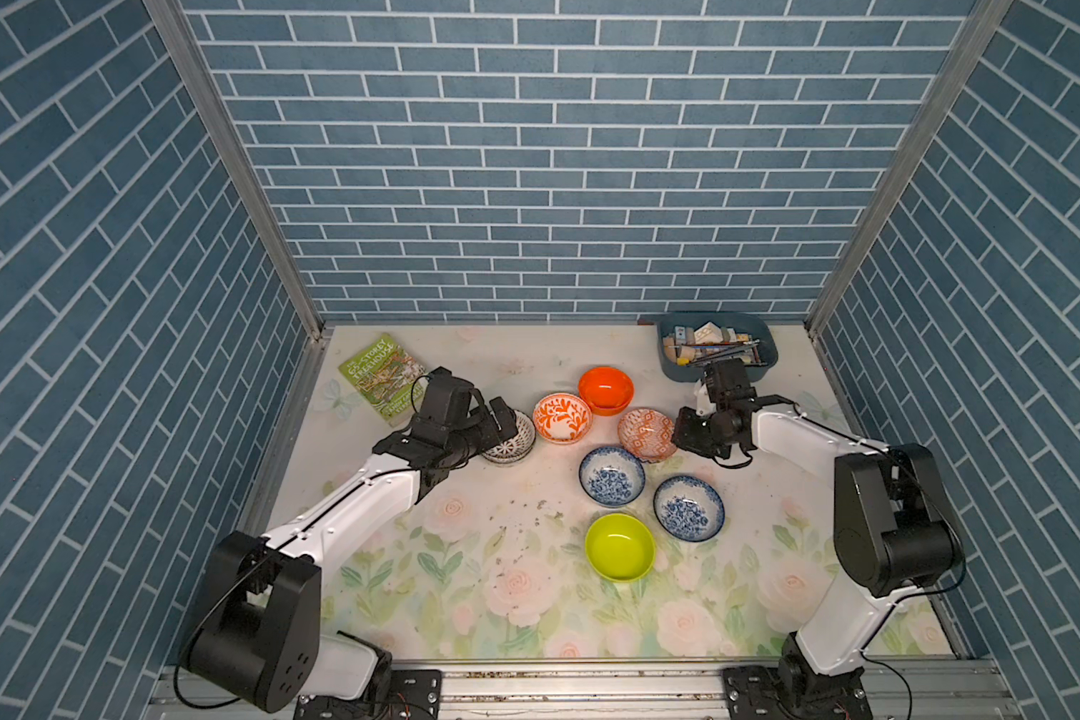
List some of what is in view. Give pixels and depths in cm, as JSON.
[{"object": "lime green bowl", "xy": [622, 548], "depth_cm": 89.3}, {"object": "plain orange bowl", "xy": [605, 390], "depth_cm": 108.0}]
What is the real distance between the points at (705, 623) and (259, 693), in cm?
64.2
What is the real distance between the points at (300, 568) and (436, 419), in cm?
26.6
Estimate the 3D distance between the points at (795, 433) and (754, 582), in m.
0.37
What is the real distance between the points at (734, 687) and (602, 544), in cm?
27.1
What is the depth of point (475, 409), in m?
0.79
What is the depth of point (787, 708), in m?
0.73
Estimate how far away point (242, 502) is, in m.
0.99
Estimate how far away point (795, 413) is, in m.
0.67
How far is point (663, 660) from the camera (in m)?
0.79
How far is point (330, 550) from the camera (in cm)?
47.5
